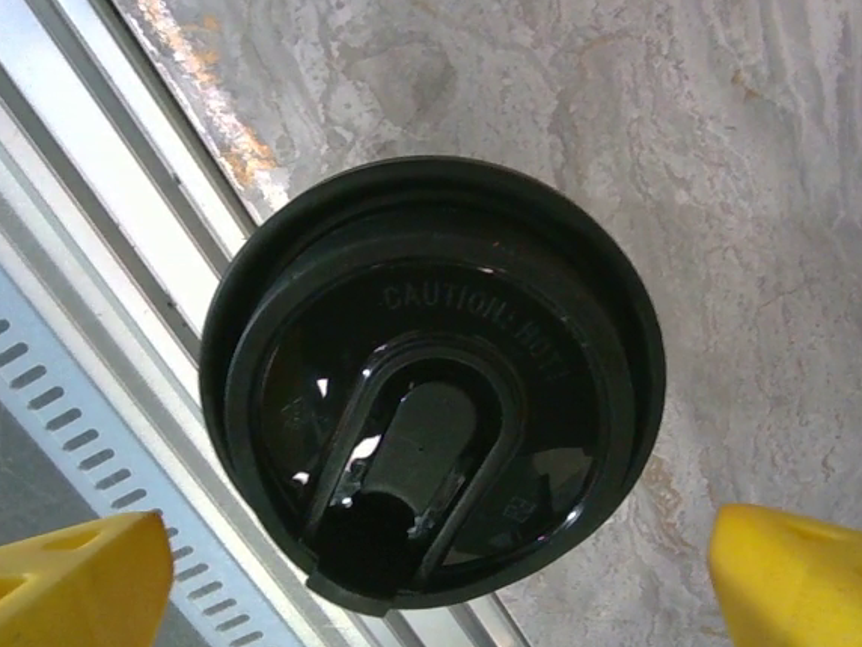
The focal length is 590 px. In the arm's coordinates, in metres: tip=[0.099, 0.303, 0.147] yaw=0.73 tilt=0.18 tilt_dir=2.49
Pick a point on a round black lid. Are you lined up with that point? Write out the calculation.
Round black lid: pixel (434, 352)
Going straight down, the gripper lands at: (442, 501)
Gap right in the image ≈ -0.001 m
Gap up in the image ≈ 0.028 m
Image right, in the arm's axes = (cos(yaw), sin(yaw)) = (cos(0.73), sin(0.73)) = (0.745, 0.667)
Image up, in the arm's axes = (-sin(yaw), cos(yaw)) = (-0.667, 0.745)
Move = gap right × image right + gap up × image up = -0.001 × (0.745, 0.667) + 0.028 × (-0.667, 0.745) = (-0.019, 0.020) m
Target = tip + move = (0.099, 0.303) + (-0.019, 0.020) = (0.080, 0.323) m
Distance to move = √((-0.019)² + 0.020²) = 0.028 m
Lined up (within 0.02 m)? 0.028 ≥ 0.02, so no
